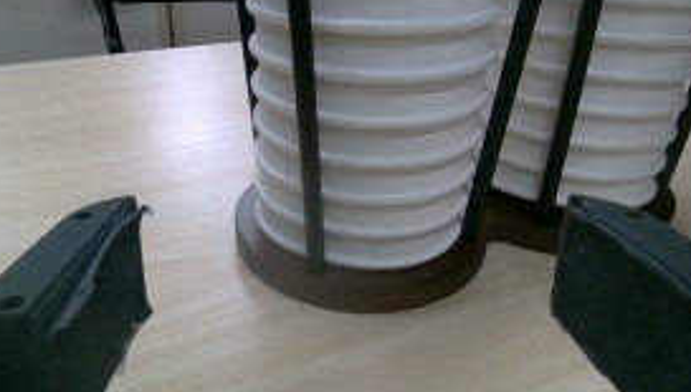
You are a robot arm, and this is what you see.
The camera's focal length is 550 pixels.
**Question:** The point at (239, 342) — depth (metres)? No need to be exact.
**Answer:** The point at (239, 342) sits about 0.18 m away.

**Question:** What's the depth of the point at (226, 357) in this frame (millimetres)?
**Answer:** About 178 mm.

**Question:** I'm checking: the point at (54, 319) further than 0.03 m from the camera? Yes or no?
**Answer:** yes

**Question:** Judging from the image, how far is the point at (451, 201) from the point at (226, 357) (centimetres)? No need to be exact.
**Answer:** 10 cm or so.

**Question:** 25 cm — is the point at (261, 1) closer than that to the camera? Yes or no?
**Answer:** yes

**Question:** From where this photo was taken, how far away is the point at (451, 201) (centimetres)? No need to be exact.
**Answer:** The camera is 21 cm from the point at (451, 201).

